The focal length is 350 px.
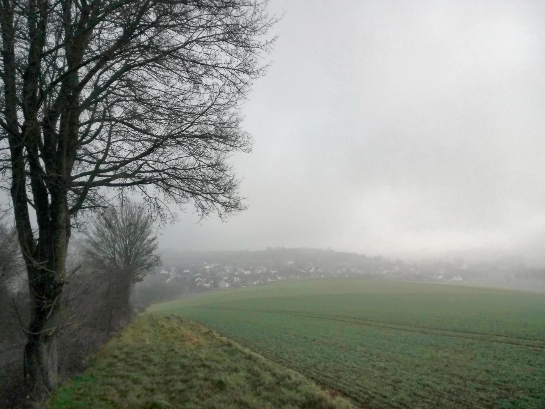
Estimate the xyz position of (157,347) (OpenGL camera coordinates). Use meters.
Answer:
(-3.39, -4.20, -10.31)

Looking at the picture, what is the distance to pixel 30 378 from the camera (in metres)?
5.59

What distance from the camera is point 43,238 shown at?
5562 mm

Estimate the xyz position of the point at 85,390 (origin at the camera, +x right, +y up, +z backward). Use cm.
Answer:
(-336, -334, -633)

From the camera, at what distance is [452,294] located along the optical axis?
44438 mm

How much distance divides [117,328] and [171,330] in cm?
741

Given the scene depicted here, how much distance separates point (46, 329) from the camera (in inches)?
218

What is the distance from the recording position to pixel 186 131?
5926 millimetres

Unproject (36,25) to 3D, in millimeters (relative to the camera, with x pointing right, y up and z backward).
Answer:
(-3229, 2452, -4809)

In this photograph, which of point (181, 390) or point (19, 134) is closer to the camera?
point (19, 134)

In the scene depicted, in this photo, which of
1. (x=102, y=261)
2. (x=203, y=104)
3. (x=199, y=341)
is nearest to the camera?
(x=203, y=104)

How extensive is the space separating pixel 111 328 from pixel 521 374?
64.5 ft

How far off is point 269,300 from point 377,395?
36.9 m

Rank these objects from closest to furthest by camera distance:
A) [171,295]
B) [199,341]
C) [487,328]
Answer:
[199,341] → [487,328] → [171,295]

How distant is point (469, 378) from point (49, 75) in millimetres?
12209

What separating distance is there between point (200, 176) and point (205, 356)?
526 centimetres

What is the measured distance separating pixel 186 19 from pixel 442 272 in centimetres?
8393

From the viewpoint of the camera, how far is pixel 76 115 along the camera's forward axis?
5.73m

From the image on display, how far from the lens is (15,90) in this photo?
4789 millimetres

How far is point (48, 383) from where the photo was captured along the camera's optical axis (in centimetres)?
559

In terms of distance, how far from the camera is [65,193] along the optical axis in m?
5.51

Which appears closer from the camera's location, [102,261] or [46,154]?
[46,154]

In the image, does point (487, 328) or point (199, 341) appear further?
point (487, 328)
